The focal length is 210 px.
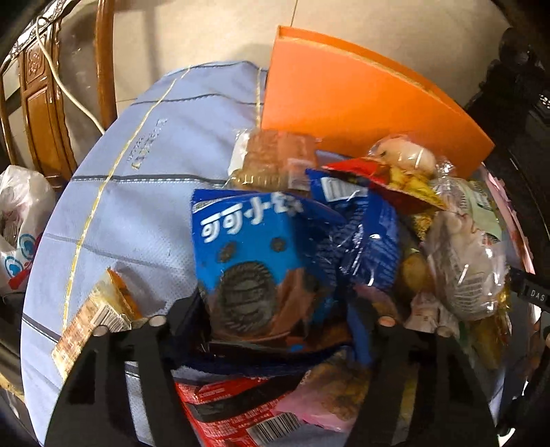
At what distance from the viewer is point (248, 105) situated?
262 millimetres

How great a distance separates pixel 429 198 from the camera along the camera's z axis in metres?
0.12

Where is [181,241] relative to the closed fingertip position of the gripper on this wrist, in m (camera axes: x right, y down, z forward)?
(-0.068, -0.024, 0.018)

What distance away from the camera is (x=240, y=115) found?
0.24m

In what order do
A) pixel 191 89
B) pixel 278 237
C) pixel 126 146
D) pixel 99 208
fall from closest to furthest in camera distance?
pixel 278 237 < pixel 99 208 < pixel 126 146 < pixel 191 89

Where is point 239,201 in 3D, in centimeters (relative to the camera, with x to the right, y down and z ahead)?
(-1.5, -1.1, 9.2)

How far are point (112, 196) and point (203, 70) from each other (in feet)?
1.08

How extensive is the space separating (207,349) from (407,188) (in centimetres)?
15.1

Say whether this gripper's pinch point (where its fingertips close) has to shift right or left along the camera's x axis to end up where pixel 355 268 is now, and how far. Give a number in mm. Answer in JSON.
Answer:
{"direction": "right", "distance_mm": 50}

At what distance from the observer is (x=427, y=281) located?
0.14 meters

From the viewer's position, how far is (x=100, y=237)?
0.448 feet

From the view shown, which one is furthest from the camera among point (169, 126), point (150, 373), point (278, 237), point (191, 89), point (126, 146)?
point (191, 89)

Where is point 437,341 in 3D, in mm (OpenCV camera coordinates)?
(66, 45, 55)

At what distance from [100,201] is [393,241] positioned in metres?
0.26

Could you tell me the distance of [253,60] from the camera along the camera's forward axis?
34.3 centimetres

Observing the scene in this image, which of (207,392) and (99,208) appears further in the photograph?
(99,208)

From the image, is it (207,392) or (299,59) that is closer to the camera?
(207,392)

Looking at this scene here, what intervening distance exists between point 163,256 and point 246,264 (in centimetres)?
9.2

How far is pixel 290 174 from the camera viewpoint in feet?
0.53

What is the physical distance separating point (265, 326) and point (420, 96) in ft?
0.78

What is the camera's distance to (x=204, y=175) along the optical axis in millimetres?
185

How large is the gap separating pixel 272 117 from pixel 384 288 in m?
0.18

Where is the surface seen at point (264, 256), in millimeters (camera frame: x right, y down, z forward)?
(-3, 11, 81)

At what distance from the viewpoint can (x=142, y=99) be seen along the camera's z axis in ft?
0.84

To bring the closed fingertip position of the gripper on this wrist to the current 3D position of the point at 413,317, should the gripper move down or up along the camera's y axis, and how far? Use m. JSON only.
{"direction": "down", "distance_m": 0.021}

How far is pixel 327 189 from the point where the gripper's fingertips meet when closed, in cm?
7.1
